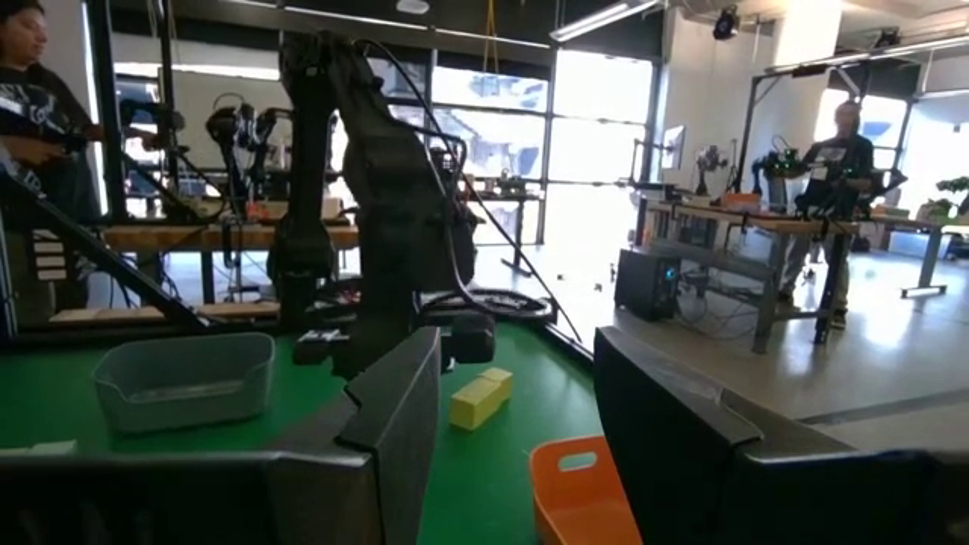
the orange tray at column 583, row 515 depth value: 15 in
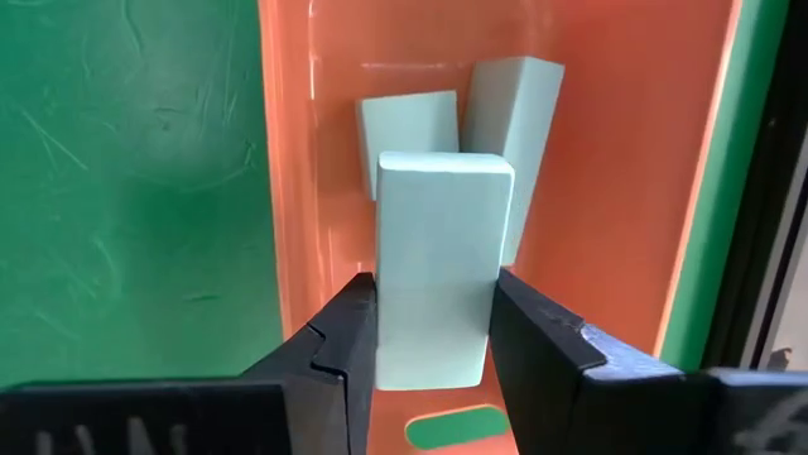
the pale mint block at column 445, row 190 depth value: 3 in
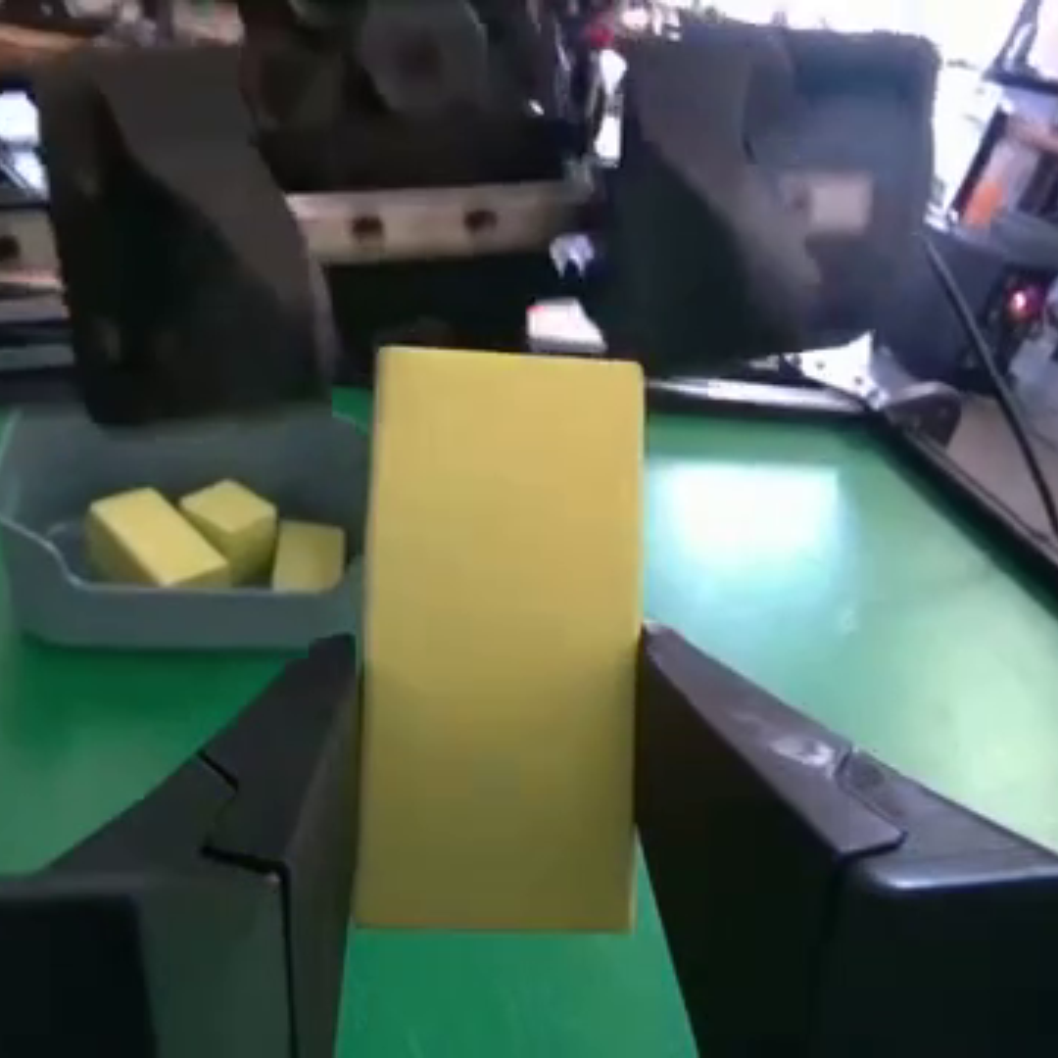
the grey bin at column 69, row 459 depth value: 16 in
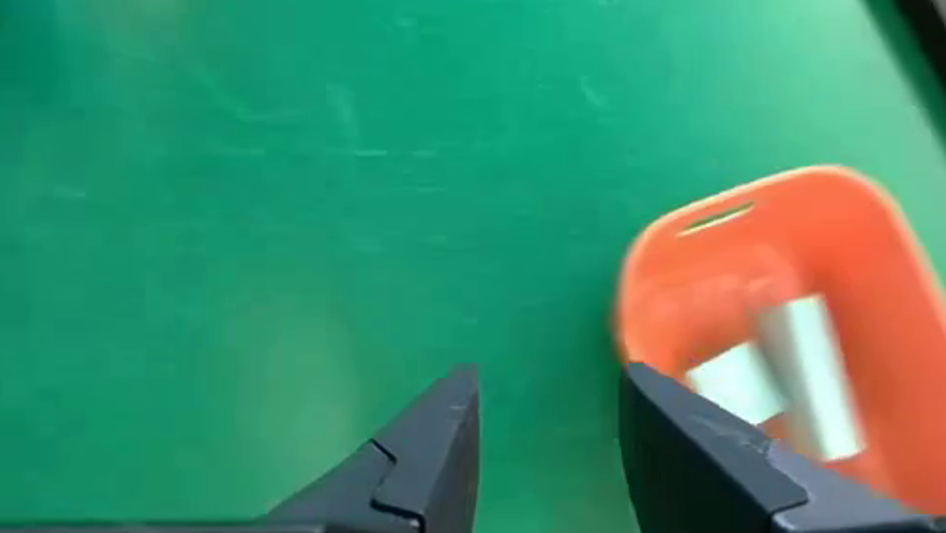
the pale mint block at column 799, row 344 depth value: 9 in
